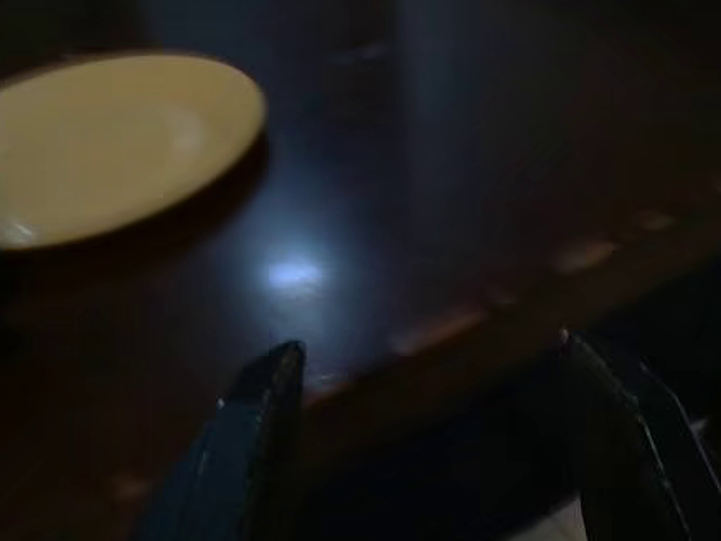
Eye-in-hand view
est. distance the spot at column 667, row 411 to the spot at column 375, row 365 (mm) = 173
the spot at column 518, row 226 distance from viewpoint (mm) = 297
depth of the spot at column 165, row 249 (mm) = 317
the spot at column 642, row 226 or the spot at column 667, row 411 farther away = spot at column 642, row 226
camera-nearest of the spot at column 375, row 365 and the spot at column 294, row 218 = spot at column 375, row 365
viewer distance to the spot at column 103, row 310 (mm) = 287
